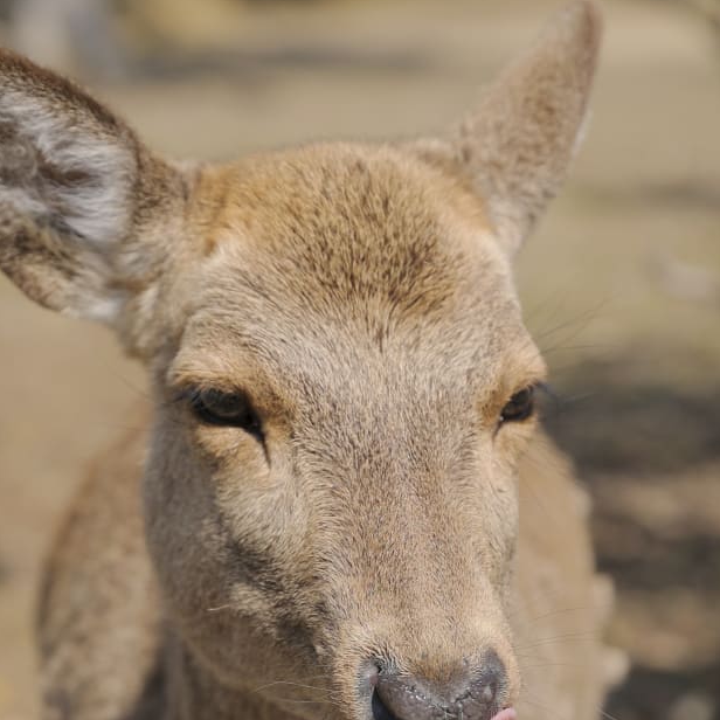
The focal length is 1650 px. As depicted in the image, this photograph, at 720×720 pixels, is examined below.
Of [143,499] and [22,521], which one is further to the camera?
[22,521]

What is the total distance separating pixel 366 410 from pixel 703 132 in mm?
20822

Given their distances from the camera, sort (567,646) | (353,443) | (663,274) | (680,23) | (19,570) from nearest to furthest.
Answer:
1. (353,443)
2. (567,646)
3. (663,274)
4. (19,570)
5. (680,23)

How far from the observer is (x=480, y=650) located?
2771 millimetres

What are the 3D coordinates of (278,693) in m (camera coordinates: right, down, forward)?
(-0.15, 0.62, 3.10)

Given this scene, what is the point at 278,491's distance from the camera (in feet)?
9.86

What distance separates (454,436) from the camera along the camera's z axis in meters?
3.03

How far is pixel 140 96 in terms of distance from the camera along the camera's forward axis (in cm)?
2617

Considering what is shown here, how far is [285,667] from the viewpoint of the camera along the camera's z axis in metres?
3.04

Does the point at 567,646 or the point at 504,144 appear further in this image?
the point at 567,646

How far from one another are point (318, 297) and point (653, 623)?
5628 mm

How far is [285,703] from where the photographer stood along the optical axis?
3.09m

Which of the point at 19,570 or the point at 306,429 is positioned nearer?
the point at 306,429

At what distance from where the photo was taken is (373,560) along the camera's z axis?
9.43ft

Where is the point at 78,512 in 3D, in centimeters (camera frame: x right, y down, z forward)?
(-84, 46, 494)

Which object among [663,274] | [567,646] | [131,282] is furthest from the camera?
[663,274]

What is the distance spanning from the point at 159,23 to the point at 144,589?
3086cm

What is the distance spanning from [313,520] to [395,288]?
18.5 inches

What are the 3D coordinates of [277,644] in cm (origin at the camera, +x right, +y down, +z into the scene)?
(-15, 52, 303)

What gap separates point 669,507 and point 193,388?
6.88 meters

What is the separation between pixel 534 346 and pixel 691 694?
15.8 ft

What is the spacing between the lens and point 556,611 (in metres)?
3.99

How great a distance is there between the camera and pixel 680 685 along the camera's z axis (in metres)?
7.72
